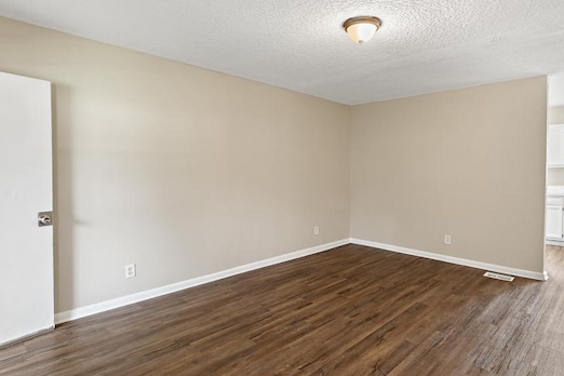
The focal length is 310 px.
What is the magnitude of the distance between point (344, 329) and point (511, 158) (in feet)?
10.5

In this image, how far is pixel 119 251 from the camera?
3.19m

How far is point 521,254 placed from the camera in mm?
3957

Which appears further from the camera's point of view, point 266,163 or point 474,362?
point 266,163

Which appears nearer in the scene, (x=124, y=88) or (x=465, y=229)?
(x=124, y=88)

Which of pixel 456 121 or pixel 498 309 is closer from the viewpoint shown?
pixel 498 309

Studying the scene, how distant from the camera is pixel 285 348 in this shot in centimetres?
246

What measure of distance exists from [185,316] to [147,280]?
2.21 feet

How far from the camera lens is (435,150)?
4.69m

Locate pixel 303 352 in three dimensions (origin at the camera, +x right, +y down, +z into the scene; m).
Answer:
(0.16, 1.24, 2.40)

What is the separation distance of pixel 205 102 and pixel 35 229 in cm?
209

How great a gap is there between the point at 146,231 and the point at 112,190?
1.76 ft

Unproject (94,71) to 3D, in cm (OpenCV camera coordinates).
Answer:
(-175, -109, 299)

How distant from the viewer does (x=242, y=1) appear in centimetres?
224

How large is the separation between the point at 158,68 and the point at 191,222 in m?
1.73

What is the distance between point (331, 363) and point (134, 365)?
1380 mm

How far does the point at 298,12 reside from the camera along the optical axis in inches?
93.6

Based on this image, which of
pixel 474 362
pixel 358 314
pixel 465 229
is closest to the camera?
pixel 474 362

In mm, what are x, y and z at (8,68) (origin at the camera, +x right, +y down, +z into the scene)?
(-2196, -964, 2585)

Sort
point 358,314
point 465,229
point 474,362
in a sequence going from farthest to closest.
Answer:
point 465,229, point 358,314, point 474,362

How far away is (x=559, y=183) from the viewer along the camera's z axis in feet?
19.3

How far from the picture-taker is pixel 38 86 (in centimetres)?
263

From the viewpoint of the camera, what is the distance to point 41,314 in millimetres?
2696
